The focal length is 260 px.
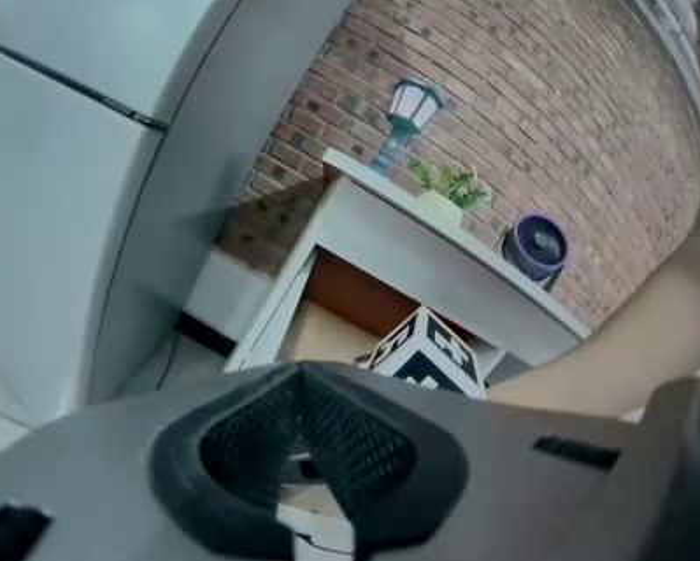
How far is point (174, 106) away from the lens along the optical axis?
7.21 inches

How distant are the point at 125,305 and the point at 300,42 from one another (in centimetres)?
60.5

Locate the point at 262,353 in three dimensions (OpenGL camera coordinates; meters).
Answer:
(-0.079, -0.070, -0.237)

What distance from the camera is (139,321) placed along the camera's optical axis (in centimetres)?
42.9

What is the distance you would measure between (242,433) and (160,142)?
0.28 metres

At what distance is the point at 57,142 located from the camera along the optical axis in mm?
142

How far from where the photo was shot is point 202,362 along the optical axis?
811mm

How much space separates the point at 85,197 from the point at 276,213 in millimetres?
613

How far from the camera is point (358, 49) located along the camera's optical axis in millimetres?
618

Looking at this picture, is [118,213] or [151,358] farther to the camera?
[151,358]

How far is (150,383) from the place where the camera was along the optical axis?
65.2cm

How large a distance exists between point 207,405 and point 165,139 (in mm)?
284

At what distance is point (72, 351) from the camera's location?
247 millimetres

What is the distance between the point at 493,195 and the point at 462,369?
85.0 cm

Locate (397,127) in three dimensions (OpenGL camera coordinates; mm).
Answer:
(75, 215, -343)

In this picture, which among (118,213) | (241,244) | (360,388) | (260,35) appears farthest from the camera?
(241,244)

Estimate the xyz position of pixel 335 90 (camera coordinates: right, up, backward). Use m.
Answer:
(-0.021, 0.554, -0.657)

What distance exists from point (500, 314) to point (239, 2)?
1.579ft

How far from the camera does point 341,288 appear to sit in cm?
40.1

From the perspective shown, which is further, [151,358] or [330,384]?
[151,358]

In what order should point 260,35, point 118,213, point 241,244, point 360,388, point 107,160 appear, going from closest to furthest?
point 360,388, point 107,160, point 118,213, point 260,35, point 241,244

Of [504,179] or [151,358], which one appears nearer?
[151,358]

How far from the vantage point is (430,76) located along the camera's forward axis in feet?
2.21
